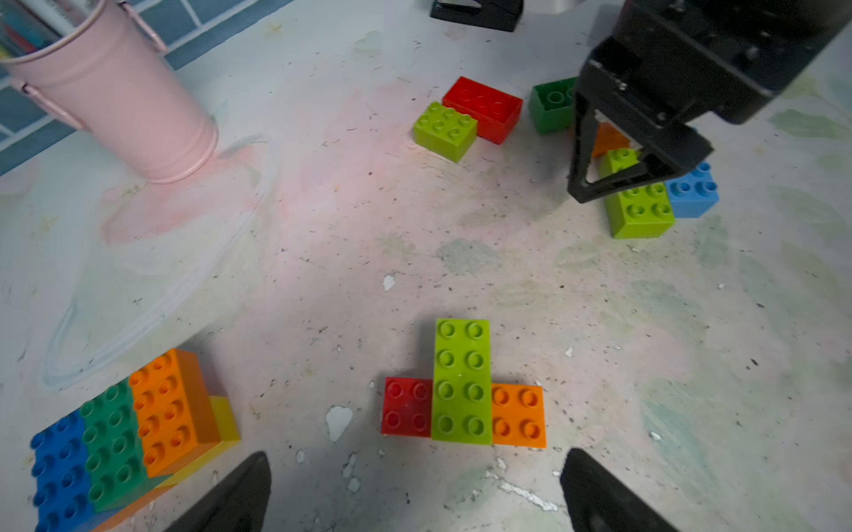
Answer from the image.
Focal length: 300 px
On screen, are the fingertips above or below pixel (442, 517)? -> above
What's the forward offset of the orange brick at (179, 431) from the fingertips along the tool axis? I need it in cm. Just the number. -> 5.6
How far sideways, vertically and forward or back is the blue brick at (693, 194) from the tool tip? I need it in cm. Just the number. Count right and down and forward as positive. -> (19.3, -4.6, 14.9)
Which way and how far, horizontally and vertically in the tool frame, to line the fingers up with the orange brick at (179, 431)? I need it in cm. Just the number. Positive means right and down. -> (-13.8, 6.1)
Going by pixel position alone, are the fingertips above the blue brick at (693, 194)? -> no
